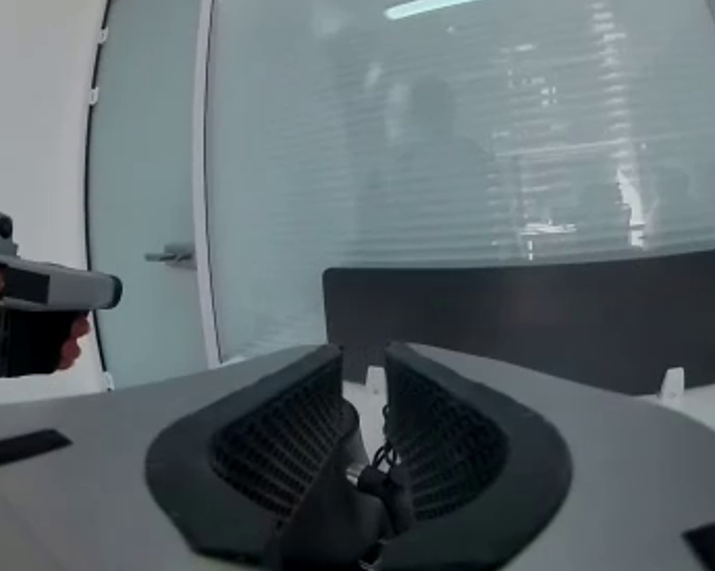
(1) Which would the camera see as farther away: the spot at pixel (221,162) or the spot at pixel (574,125)?
Solution: The spot at pixel (221,162).
(2) Which is farther away in this picture, the spot at pixel (146,75) or the spot at pixel (553,187)?
Solution: The spot at pixel (146,75).
(3) Can you tell how far the spot at pixel (262,277) is from the camera?
Solution: 77.2 centimeters.
